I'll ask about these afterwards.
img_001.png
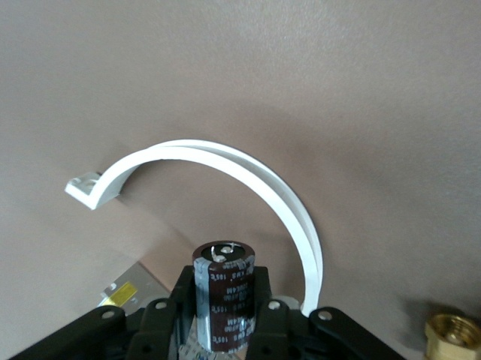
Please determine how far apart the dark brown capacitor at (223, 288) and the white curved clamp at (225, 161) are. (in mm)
62 millimeters or so.
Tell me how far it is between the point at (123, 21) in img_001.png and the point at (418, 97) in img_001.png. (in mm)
About 165 millimeters, straight-line.
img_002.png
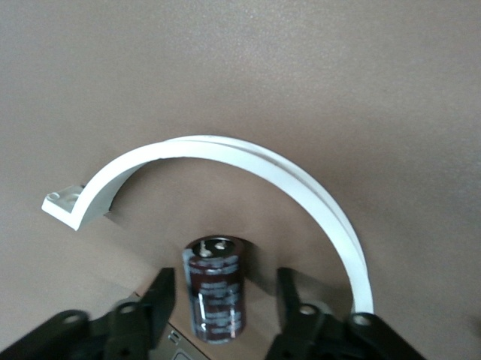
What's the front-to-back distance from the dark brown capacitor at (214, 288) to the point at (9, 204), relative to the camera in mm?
Roughly 65 millimeters.
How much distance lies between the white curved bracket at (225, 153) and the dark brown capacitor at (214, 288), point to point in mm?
roughly 63 millimeters
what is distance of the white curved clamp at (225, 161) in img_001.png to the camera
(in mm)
Roughly 151 millimeters from the viewpoint.
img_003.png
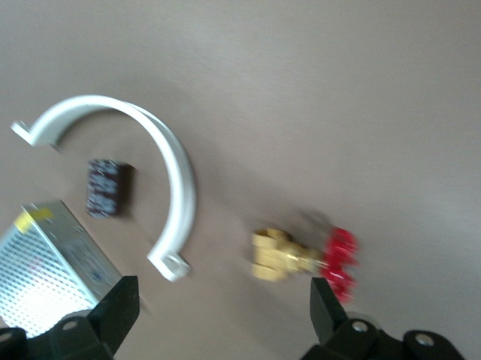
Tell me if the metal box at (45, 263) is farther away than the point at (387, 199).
Yes
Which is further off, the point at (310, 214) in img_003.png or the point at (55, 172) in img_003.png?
The point at (55, 172) in img_003.png is further.
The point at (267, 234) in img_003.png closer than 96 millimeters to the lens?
No
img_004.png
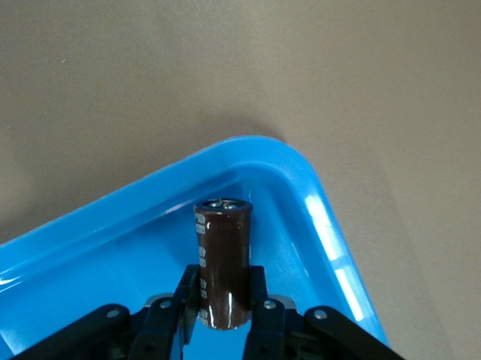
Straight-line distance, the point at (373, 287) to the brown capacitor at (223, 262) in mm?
It's about 105 millimeters.
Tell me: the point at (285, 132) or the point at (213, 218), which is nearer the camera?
the point at (213, 218)
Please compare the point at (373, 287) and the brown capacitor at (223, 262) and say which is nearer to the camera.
That's the brown capacitor at (223, 262).
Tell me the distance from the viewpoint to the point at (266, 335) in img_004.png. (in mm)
Roughly 92 millimeters from the viewpoint.
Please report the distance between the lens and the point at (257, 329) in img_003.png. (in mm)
Its depth is about 250 millimeters.
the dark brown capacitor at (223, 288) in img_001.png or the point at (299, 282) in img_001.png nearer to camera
The closer one is the dark brown capacitor at (223, 288) in img_001.png.
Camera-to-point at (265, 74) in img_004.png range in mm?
162 millimeters from the camera.
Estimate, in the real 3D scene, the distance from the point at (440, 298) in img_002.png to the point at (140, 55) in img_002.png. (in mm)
Somewhere around 184 millimeters.
